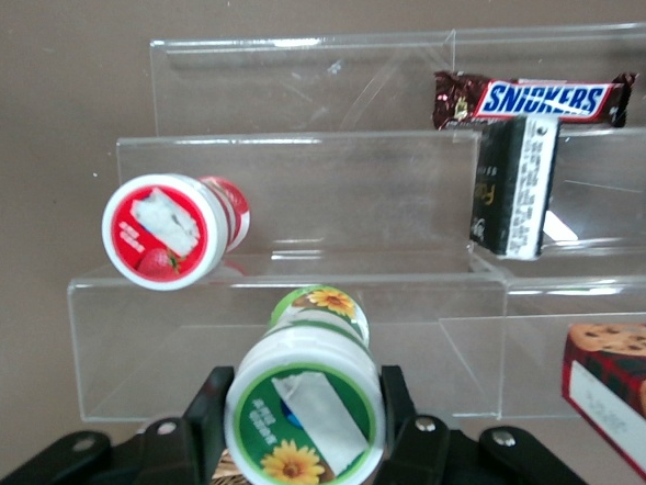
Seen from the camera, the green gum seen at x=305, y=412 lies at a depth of 134 millimetres.
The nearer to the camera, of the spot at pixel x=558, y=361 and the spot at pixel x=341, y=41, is the spot at pixel x=558, y=361.
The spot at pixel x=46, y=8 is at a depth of 348 millimetres.
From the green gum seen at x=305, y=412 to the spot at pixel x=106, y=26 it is 359 millimetres.
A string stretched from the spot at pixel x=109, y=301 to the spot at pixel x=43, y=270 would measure 205 millimetres.
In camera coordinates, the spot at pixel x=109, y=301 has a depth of 226 millimetres.
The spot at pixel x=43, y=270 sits 380 millimetres from the camera.
